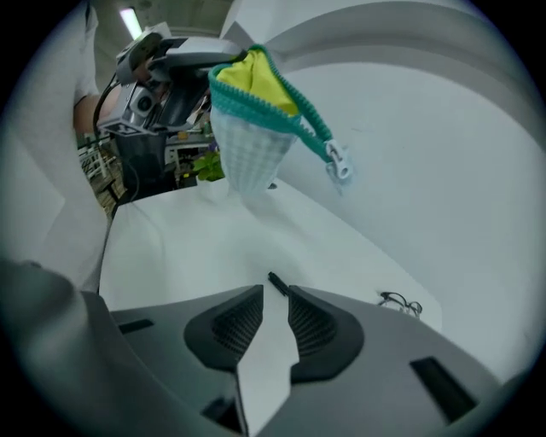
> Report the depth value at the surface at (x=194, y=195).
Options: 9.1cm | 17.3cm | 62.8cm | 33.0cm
33.0cm
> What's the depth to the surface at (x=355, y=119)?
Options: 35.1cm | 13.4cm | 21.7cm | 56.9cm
35.1cm
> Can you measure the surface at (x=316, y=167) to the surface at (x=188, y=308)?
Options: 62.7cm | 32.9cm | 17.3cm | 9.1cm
62.7cm
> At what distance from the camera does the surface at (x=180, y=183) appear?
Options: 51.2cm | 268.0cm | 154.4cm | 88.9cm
88.9cm
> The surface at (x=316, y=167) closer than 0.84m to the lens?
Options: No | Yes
Yes
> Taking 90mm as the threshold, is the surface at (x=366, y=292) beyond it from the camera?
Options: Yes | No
Yes
